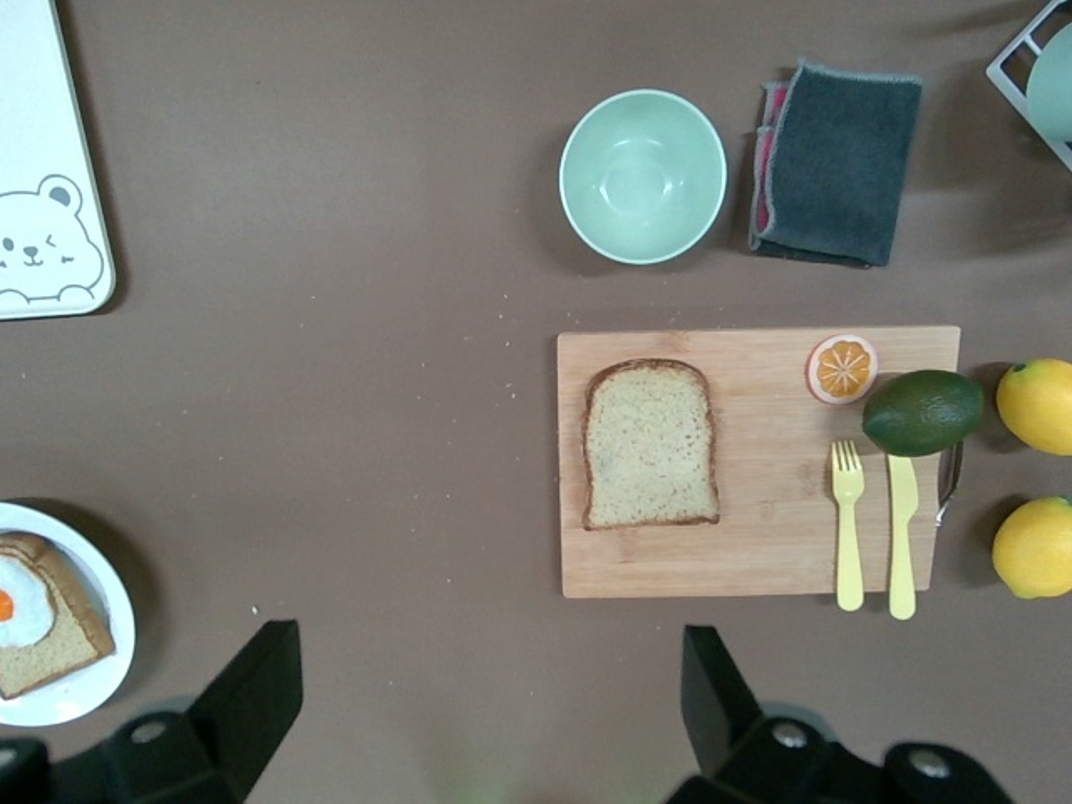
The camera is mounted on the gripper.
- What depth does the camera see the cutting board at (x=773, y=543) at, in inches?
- Roughly 22.3in.
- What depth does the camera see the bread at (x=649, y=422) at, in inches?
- Roughly 21.4in.
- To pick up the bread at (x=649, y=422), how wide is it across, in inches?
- I'd estimate 4.3in.
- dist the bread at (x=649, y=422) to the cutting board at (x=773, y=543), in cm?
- I'd say 15.7cm.
